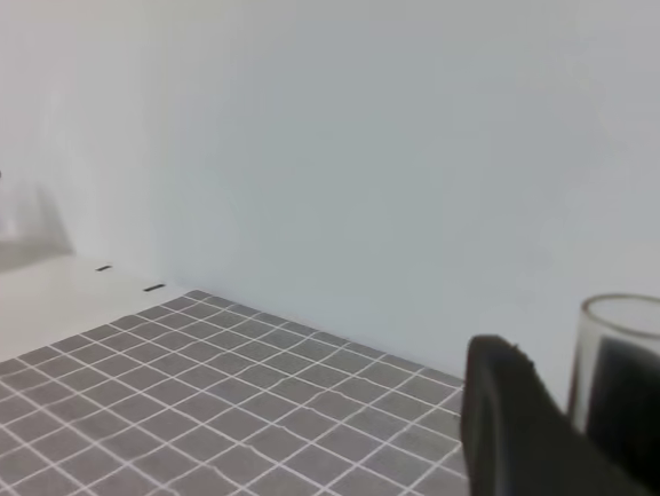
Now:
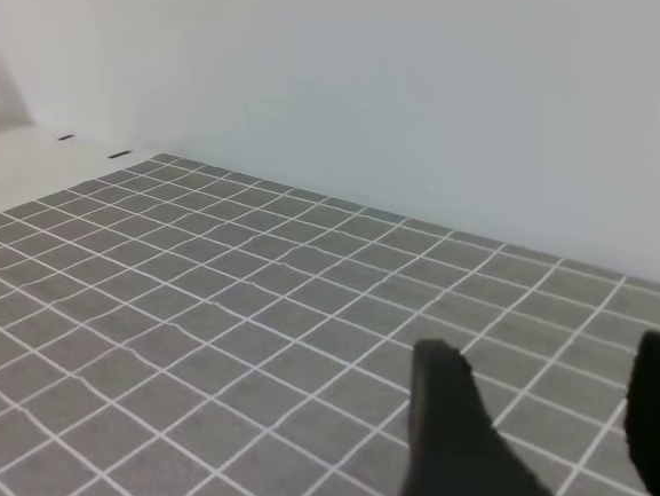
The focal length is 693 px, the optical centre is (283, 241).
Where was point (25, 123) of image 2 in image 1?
[66, 252]
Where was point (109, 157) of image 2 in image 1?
[144, 290]
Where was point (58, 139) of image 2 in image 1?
[97, 269]
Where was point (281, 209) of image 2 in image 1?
[307, 351]
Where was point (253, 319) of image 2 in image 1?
[284, 463]
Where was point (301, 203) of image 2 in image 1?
[324, 346]
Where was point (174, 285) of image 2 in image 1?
[210, 426]
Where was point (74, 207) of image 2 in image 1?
[116, 343]
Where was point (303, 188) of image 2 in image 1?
[327, 331]
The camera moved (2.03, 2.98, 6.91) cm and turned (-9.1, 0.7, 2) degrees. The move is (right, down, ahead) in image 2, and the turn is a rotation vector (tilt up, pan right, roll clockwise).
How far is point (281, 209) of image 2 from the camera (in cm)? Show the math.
In image 1: (307, 351)
Lens distortion: small
Corrected for the turn = (307, 351) rotated by (9.1, -0.7, -2) degrees = (300, 239)
Parallax in y = 239 - 209 = 30 px
Pixels from centre = 239 - 241 = -2 px
Depth = (focal length × move down - pixels from centre × move ahead) / parallax = (693 × 2.98 - (-2) × 6.91) / 30 = (2065.14 - (-13.82)) / 30 = 2078.96 / 30 = 69.3 cm
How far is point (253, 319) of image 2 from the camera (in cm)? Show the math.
In image 1: (284, 463)
Lens distortion: small
Corrected for the turn = (284, 463) rotated by (9.1, -0.7, -2) degrees = (281, 347)
Parallax in x = 281 - 253 = 28 px
Pixels from centre = 281 - 283 = -2 px
Depth = (focal length × move right - pixels from centre × move ahead) / parallax = (693 × 2.03 - (-2) × 6.91) / 28 = (1406.79 - (-13.82)) / 28 = 1420.61 / 28 = 50.7 cm
